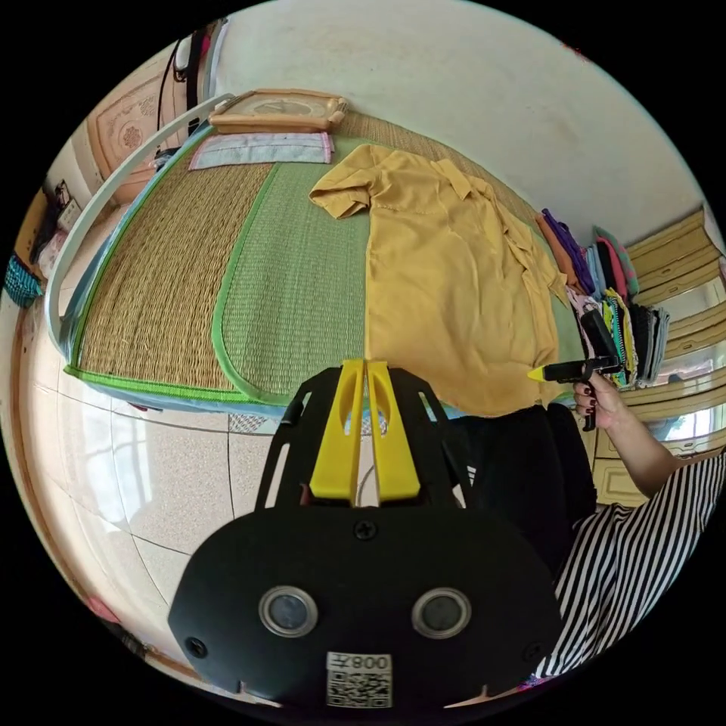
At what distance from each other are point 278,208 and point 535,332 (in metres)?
0.639

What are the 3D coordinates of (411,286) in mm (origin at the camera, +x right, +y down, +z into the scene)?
(80, -143, 349)

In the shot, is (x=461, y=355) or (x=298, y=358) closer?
(x=298, y=358)

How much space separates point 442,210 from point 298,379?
0.517 m

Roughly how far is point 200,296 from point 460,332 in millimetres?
427

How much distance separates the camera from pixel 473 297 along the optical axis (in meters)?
0.393

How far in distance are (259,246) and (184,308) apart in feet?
0.480

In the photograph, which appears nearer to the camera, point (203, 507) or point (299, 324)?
point (299, 324)

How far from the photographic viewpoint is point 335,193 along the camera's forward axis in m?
0.318

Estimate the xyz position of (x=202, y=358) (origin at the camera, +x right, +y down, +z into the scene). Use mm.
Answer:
(-215, -15, 235)

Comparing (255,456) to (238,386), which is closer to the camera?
(238,386)

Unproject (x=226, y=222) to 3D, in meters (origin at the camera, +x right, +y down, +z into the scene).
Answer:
(-0.235, -0.250, 0.266)

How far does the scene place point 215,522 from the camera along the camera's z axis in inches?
25.85

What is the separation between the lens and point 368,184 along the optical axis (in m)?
0.335

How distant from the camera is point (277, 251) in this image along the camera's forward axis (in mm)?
286

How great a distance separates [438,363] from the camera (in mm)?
332

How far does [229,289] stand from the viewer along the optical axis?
10.04 inches

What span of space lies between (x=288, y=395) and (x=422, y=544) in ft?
0.816

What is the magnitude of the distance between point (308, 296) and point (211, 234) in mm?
210

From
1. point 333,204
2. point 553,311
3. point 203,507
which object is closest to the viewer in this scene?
point 333,204

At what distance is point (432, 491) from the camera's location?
0.199ft

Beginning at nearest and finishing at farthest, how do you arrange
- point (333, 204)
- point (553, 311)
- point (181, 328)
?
point (181, 328), point (333, 204), point (553, 311)

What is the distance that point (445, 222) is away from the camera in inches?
16.31
